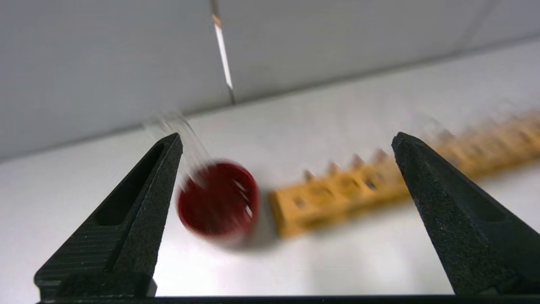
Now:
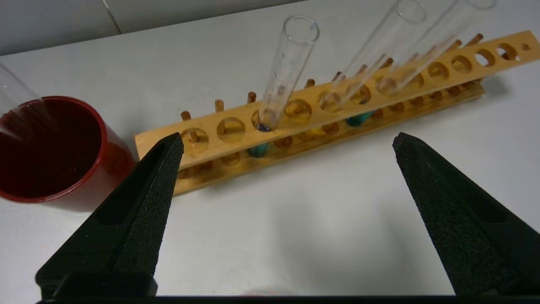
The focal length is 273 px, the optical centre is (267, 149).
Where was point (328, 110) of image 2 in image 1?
hidden
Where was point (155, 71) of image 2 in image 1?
[266, 136]
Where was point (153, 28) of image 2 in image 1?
[261, 101]
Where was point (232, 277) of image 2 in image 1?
out of view
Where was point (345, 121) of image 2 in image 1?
hidden
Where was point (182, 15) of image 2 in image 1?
[283, 91]
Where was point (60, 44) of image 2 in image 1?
[194, 115]
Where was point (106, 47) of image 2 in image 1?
[228, 117]
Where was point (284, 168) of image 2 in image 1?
[377, 218]
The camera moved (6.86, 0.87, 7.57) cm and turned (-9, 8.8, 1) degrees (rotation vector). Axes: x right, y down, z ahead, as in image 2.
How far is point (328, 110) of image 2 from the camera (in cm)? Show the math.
Same point in image 1: hidden, so can't triangulate
Estimated depth: about 23.2 cm
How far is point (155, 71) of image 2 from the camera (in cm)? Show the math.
Same point in image 1: (266, 136)
Lens distortion: small
Without the rotation = (266, 136) rotated by (9, -8.8, -1) degrees = (223, 92)
Shift in x = 223 - 155 = 68 px
Pixels from centre = 223 - 267 = -44 px
Depth = (focal length * move right - pixels from centre * move ahead) / shift = (273 * 6.86 - (-44) * 7.57) / 68 = (1872.78 - (-333.08)) / 68 = 2205.86 / 68 = 32.4 cm
